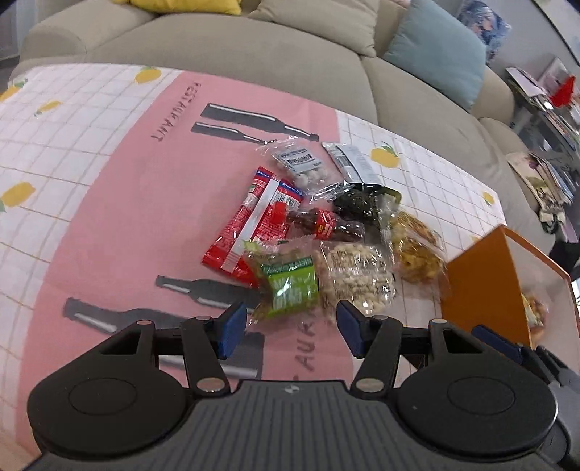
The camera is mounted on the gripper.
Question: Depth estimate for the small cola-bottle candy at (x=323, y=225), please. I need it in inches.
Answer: 10.2

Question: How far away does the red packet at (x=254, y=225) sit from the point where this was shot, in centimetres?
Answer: 25.5

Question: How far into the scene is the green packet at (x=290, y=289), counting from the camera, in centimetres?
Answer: 20.2

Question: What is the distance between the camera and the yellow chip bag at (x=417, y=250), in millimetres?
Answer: 276

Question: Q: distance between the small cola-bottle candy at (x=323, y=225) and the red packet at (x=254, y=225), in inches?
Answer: 2.6

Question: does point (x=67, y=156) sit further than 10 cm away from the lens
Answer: Yes

